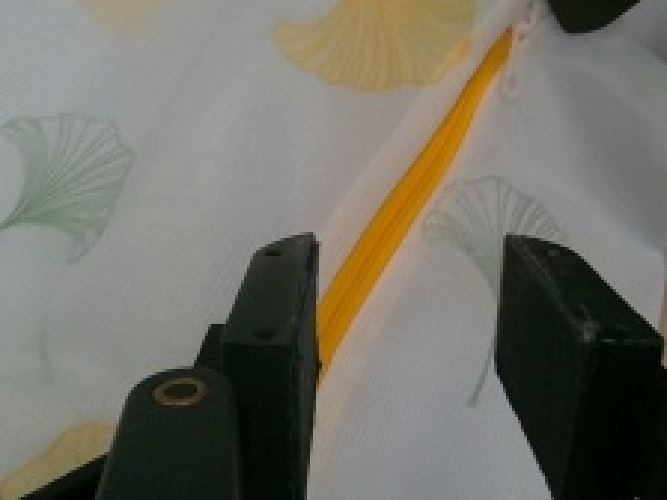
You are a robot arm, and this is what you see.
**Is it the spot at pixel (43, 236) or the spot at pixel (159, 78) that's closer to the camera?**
the spot at pixel (43, 236)

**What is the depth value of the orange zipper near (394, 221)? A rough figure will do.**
around 187 millimeters

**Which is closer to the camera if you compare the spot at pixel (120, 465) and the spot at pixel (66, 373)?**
the spot at pixel (120, 465)

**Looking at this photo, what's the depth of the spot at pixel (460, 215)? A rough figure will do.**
around 200 millimeters

